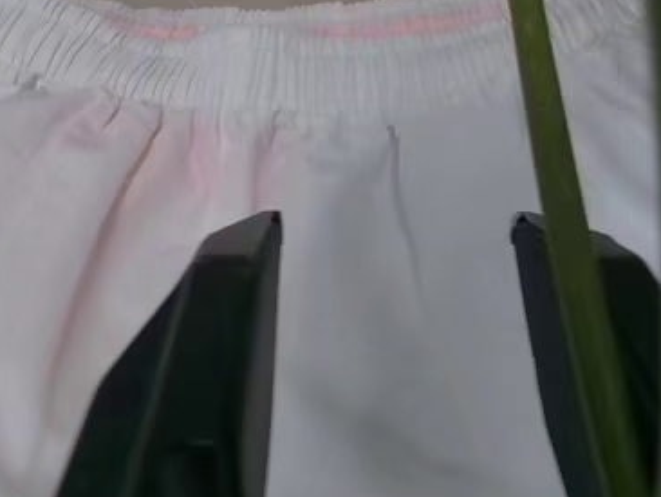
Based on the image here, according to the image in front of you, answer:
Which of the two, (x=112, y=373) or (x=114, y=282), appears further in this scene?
(x=114, y=282)

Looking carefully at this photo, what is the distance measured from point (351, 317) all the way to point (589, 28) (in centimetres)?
10.7

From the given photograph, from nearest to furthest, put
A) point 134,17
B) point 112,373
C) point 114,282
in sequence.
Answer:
1. point 112,373
2. point 114,282
3. point 134,17

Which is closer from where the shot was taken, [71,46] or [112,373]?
[112,373]

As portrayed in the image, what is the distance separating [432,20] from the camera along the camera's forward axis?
21.8 cm

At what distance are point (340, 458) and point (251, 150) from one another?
0.280 feet

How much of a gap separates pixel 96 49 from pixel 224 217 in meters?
0.068

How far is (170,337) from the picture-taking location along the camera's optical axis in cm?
7.4

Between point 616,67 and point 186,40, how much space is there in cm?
12.6

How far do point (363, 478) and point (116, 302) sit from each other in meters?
0.075

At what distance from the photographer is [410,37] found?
8.45 inches

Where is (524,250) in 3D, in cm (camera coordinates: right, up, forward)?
(2.9, 0.0, 10.8)

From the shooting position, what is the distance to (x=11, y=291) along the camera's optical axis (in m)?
0.182

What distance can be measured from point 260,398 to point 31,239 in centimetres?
12.8

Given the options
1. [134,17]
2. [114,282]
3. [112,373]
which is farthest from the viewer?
[134,17]

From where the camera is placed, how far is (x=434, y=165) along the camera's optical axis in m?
0.197

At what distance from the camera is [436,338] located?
7.09 inches

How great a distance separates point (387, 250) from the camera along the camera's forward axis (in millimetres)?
190

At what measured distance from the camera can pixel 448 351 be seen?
0.586ft

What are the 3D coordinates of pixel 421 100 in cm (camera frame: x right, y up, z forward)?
(2.6, 4.3, 20.5)

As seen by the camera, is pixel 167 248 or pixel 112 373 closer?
pixel 112 373

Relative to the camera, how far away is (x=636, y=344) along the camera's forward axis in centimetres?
8.2

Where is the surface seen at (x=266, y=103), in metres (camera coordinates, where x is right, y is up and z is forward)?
(-0.019, 0.042, 0.204)
